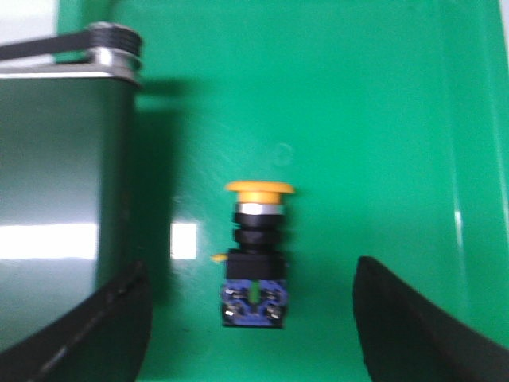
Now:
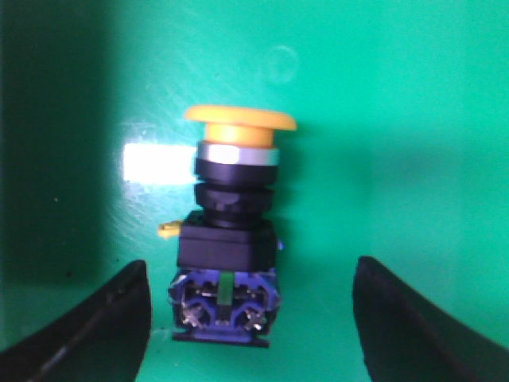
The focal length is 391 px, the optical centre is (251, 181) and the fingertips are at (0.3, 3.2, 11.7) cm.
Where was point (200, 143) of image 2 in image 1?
[236, 203]
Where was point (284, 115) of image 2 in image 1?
[287, 184]
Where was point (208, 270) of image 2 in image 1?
[243, 280]
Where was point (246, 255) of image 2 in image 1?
[267, 269]
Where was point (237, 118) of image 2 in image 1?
[258, 187]
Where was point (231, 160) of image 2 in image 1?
[256, 212]
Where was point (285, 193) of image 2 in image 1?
[288, 235]
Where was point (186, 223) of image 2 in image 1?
[228, 253]
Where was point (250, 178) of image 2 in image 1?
[268, 222]
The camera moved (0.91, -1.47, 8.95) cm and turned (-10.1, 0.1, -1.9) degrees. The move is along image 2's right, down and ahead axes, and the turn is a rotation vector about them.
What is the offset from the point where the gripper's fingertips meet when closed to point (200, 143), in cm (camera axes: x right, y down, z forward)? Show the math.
In image 1: (236, 203)
Lens distortion: small
Corrected for the turn = (236, 203) rotated by (10.1, -0.1, 1.9) degrees = (236, 133)
Disparity in x = 236 - 200 = 36 px
Pixels from centre = 236 - 251 = -15 px
Depth = (focal length · move right - pixels from centre · move ahead) / disparity = (391 · 0.91 - (-15) · 8.95) / 36 = (355.81 - (-134.25)) / 36 = 490.06 / 36 = 13.6 cm
Right of the camera = (x - centre x) · depth / focal length = (200 - 251) · 13.6 / 391 = -1.8 cm
Down from the camera = (y - centre y) · depth / focal length = (143 - 181) · 13.6 / 391 = -1.3 cm
From the fingertips = (right, down, depth) - fingertips = (-1.8, -1.3, 13.6) - (0.3, 3.2, 11.7) = (-2.1, -4.5, 1.9) cm
Would the fingertips close on that exact spot? no
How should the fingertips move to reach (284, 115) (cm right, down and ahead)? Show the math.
In image 1: (287, 184)
Lens distortion: small
Corrected for the turn = (287, 184) rotated by (10.1, -0.1, 1.9) degrees = (288, 116)
Disparity in x = 288 - 284 = 4 px, too small to triangulate
Estimated depth ≈ 13.7 cm
Right of the camera = (x - centre x) · depth / focal length = (284 - 251) · 13.7 / 391 = 1.2 cm
Down from the camera = (y - centre y) · depth / focal length = (115 - 181) · 13.7 / 391 = -2.3 cm
From the fingertips = (right, down, depth) - fingertips = (1.2, -2.3, 13.7) - (0.3, 3.2, 11.7) = (0.9, -5.5, 2.0) cm
Would the fingertips close on that exact spot? no
